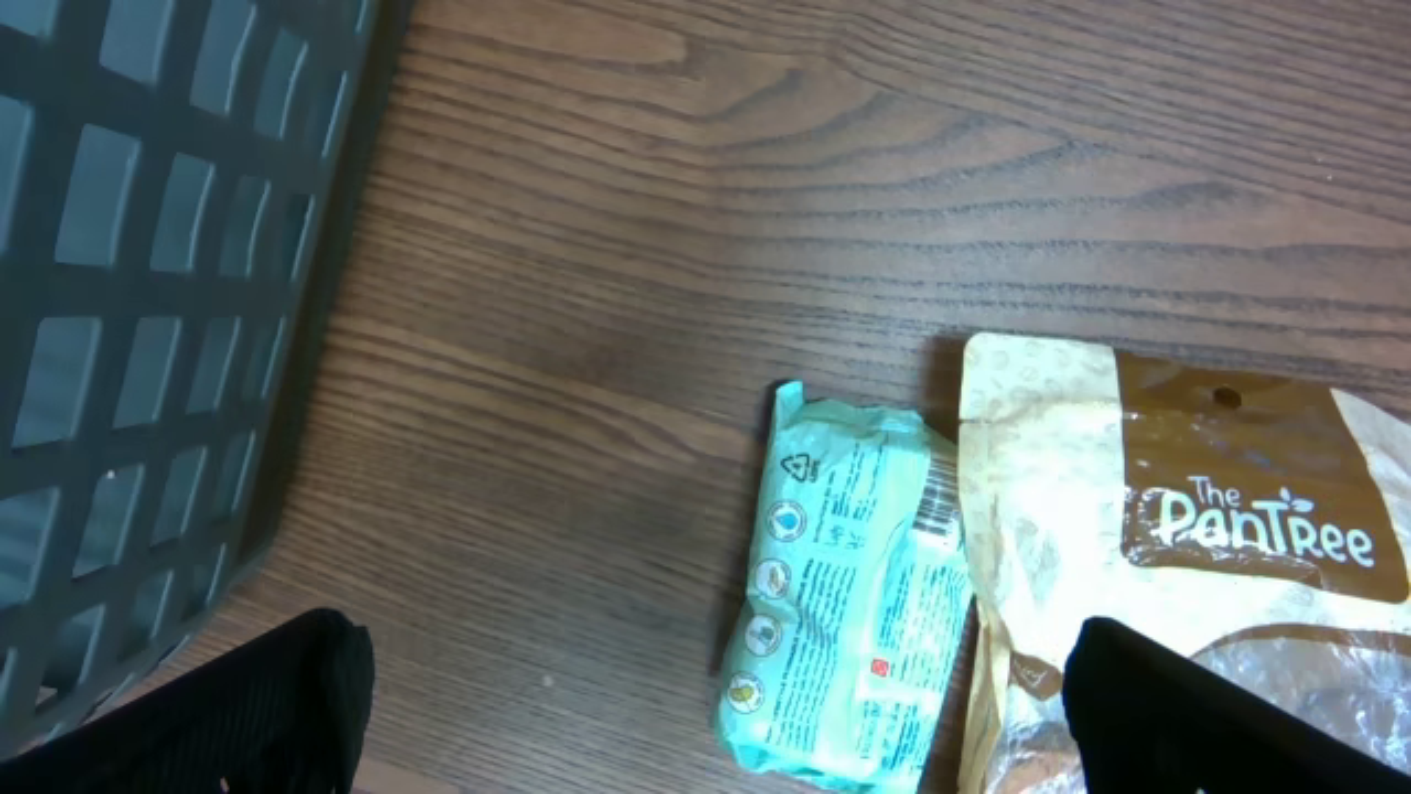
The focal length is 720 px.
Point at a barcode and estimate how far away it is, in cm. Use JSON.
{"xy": [938, 510], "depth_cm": 22.7}
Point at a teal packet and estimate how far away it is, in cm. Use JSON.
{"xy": [845, 642], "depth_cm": 22.6}
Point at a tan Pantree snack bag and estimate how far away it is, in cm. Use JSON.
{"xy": [1187, 495], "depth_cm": 19.2}
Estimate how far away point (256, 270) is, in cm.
19.1
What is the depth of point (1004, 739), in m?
0.228
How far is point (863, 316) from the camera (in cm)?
24.4
